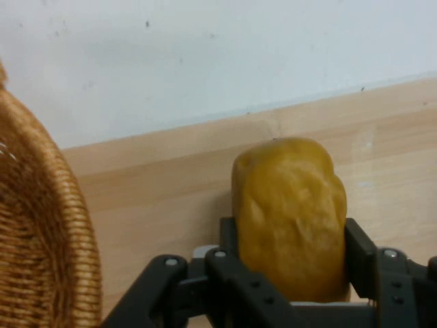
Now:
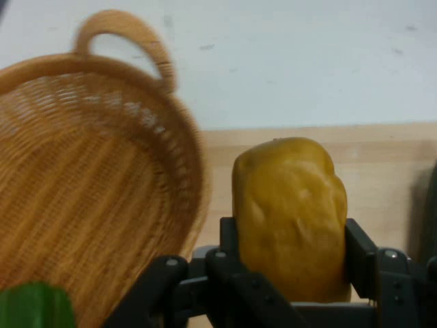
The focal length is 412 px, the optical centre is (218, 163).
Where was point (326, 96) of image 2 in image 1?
[302, 51]
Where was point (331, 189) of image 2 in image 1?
moved
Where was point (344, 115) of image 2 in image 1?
[336, 79]
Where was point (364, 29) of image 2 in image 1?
out of view
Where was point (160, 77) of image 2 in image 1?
out of view
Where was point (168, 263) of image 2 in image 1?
on the gripper
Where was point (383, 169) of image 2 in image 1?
[417, 163]
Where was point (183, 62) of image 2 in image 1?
[57, 26]
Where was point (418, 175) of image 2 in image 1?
out of view
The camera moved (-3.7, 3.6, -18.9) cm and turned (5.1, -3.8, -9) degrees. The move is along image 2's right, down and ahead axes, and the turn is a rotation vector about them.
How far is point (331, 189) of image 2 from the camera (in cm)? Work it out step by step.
Same point in image 1: it moved, so can't triangulate
Estimated depth: about 15.9 cm
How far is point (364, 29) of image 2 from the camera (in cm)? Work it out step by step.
Same point in image 1: out of view, so can't triangulate
Estimated depth: about 51.4 cm
